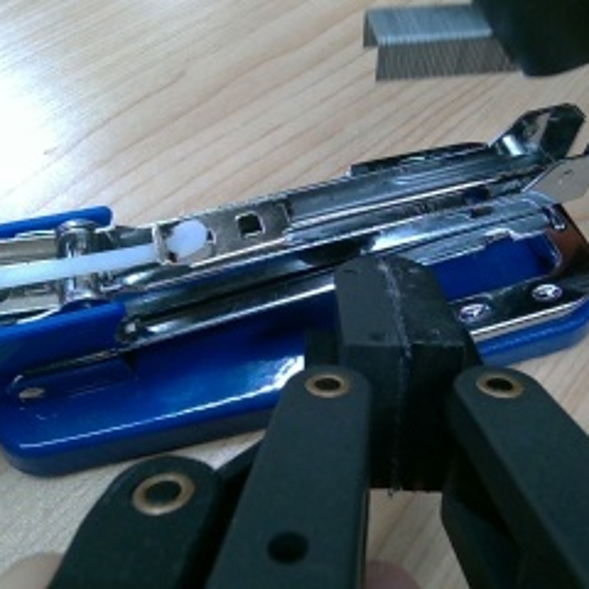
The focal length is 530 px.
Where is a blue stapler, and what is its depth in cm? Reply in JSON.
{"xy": [133, 327], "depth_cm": 9.9}
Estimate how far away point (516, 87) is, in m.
0.182
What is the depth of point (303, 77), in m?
0.181
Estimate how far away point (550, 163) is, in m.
0.110
